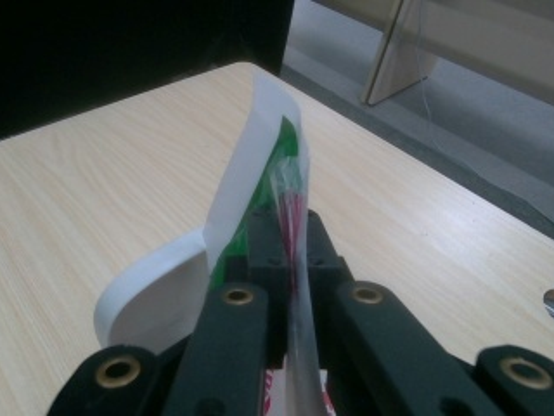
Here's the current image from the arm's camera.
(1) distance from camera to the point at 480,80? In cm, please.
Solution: It's about 218 cm away.
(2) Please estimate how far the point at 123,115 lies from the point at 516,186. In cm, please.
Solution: Looks like 160 cm.
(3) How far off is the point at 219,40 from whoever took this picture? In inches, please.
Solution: 48 in.
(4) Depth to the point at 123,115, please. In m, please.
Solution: About 0.47 m from the camera.
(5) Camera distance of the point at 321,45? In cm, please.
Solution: Maybe 221 cm.
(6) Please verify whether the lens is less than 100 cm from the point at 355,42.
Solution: no
